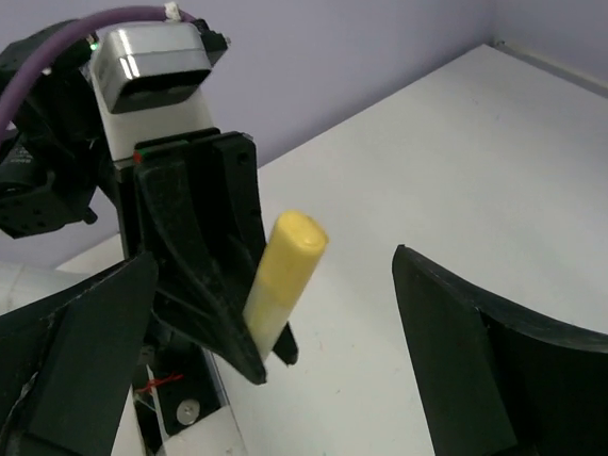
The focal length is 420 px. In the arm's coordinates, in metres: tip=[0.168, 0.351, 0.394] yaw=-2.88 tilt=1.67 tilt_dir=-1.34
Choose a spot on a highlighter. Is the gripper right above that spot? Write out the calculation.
Highlighter: pixel (285, 276)
Going straight down, the gripper lands: below the picture
Error right in the picture ≈ -0.004 m
Error up in the picture ≈ 0.012 m
Picture right, in the arm's axes = (cos(yaw), sin(yaw)) = (cos(-2.88), sin(-2.88)) = (-0.966, -0.259)
Picture up, in the arm's axes = (-sin(yaw), cos(yaw)) = (0.259, -0.966)
Move = error right × picture right + error up × picture up = -0.004 × (-0.966, -0.259) + 0.012 × (0.259, -0.966) = (0.007, -0.011) m
Target = tip + move = (0.168, 0.351) + (0.007, -0.011) = (0.175, 0.340) m
Length of the move = √(0.007² + (-0.011)²) = 0.013 m
Lined up (within 0.02 m)? 0.013 < 0.02, so yes
